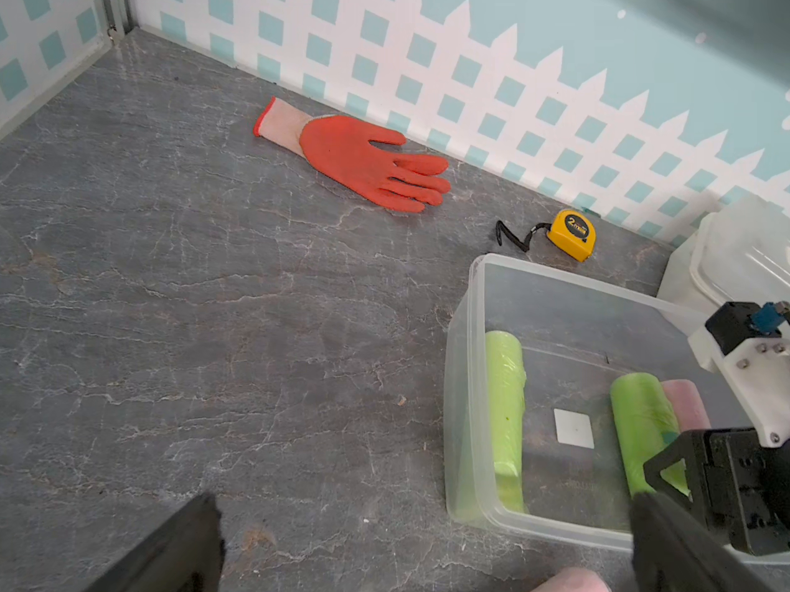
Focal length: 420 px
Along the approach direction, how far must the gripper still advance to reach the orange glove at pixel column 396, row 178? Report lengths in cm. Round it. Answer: 43 cm
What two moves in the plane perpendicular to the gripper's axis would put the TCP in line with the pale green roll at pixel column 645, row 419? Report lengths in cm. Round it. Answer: right by 21 cm / down by 19 cm
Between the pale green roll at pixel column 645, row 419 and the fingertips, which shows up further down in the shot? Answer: the fingertips
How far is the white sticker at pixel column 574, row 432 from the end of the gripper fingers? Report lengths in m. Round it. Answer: 0.35 m
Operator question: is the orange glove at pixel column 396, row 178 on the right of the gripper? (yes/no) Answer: no
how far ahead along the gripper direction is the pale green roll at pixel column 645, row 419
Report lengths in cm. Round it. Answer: 23 cm
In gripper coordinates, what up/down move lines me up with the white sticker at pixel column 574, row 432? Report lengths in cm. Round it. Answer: down by 21 cm
